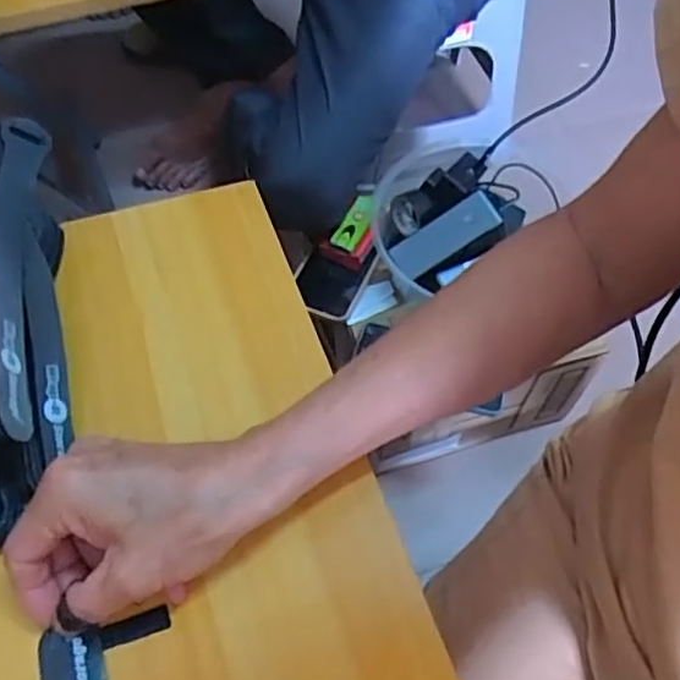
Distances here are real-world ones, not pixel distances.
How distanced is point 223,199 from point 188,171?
2.380 feet

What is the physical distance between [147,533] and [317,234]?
0.59 m

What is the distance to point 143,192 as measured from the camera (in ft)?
3.70

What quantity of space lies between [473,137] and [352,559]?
0.88 m

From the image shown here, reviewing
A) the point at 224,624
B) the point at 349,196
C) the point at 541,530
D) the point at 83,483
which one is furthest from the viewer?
the point at 349,196

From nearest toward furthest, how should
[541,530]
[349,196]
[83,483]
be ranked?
[83,483] < [541,530] < [349,196]

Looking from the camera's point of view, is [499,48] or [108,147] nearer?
[499,48]

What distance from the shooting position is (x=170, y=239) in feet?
1.45

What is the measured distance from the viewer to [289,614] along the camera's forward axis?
32.8cm

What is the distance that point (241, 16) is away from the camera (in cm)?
103.6

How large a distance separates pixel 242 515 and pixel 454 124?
2.947ft

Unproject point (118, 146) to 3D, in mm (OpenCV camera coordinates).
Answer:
(-385, -336, 1222)

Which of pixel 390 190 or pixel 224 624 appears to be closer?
pixel 224 624

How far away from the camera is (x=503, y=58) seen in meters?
1.03

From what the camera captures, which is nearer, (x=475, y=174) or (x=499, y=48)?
(x=475, y=174)

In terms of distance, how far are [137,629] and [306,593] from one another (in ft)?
0.25

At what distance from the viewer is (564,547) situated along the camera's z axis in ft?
1.39

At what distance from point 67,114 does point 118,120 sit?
0.08 metres

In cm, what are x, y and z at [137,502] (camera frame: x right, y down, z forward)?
(-8.1, 6.5, 28.2)

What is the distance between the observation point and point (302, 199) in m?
0.79

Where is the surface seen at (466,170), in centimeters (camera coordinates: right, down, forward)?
(14.5, -19.3, 80.2)

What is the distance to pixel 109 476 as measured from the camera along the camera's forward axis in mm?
284

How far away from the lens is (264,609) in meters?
0.33
